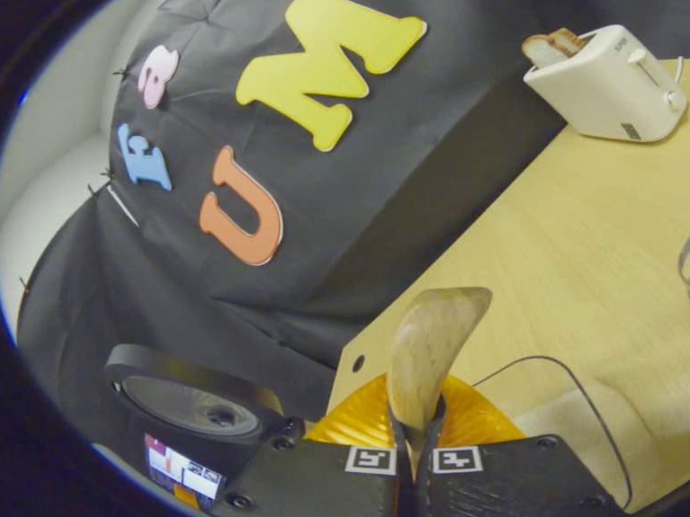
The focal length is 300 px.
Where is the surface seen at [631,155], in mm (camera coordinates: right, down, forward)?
(390, -175, 244)

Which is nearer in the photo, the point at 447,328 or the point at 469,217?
the point at 447,328

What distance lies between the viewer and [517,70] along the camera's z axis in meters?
0.37

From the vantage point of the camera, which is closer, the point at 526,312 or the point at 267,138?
the point at 526,312

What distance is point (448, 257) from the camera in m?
0.62

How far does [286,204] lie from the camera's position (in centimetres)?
70.6

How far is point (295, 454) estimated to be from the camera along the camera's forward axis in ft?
0.23

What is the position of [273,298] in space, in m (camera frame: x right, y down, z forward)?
(-0.234, 0.139, 0.925)

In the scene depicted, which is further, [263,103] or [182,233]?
[182,233]

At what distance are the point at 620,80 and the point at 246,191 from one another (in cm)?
78.9

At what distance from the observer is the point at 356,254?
0.74 m

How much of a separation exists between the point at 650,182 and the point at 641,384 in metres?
0.28

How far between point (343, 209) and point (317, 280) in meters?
0.26

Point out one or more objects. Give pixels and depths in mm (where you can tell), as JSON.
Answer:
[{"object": "clear tub", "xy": [576, 423]}, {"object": "table", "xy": [585, 218], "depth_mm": 298}, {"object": "toaster", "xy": [612, 82], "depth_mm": 174}, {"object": "spoon", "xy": [428, 343], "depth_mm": 93}]

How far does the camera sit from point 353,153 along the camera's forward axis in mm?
578

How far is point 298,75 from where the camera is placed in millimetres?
497

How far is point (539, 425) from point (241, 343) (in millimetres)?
1014

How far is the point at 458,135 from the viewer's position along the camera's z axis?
0.49 metres
